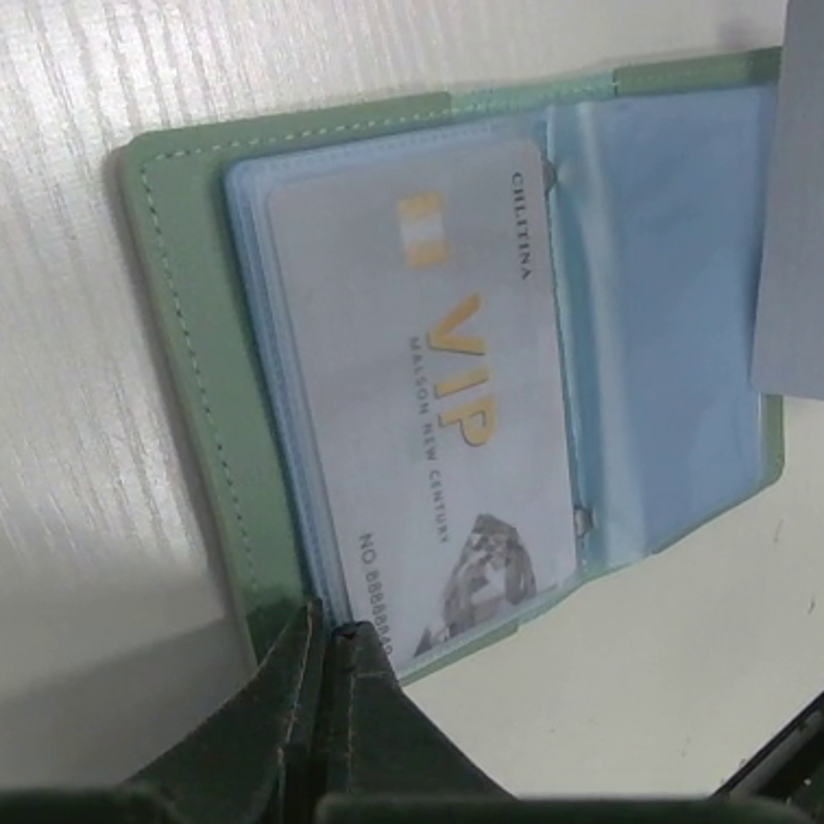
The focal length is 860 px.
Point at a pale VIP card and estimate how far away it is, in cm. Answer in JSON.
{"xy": [413, 260], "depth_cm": 13.9}
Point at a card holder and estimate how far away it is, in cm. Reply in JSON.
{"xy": [650, 151], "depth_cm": 16.3}
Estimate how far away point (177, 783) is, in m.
0.08
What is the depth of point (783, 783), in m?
0.28
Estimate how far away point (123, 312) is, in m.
0.12
